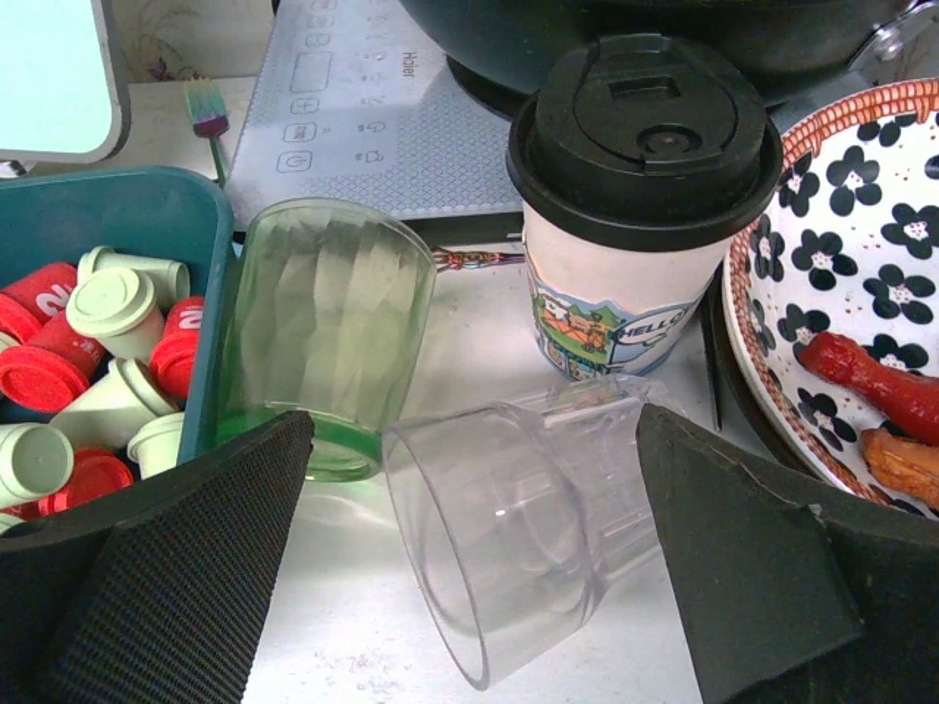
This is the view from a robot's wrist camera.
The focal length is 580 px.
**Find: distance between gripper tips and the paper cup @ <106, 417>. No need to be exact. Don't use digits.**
sixteen centimetres

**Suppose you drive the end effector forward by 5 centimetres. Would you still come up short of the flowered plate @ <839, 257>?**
yes

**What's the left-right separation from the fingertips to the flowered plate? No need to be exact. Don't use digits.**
right sixteen centimetres

